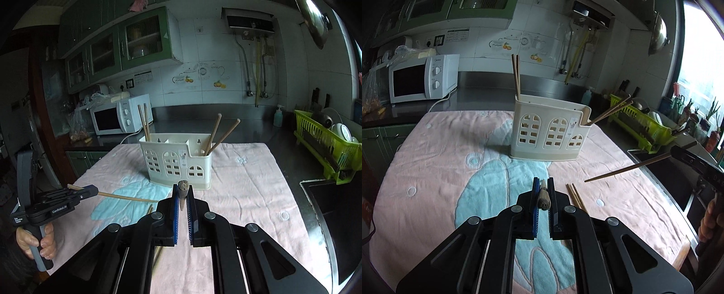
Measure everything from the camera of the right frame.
Measured from the camera, the farther of pixel <465, 161> and the single wooden chopstick at <544, 199> is pixel <465, 161>.
When pixel <460, 74> and the cream utensil holder at <550, 131> are compared by camera distance, the farther is pixel <460, 74>.
Out of pixel <625, 197> and pixel <616, 84>, the one further from the camera is pixel <616, 84>.
The range from the camera to pixel <620, 48> is 0.87 metres.
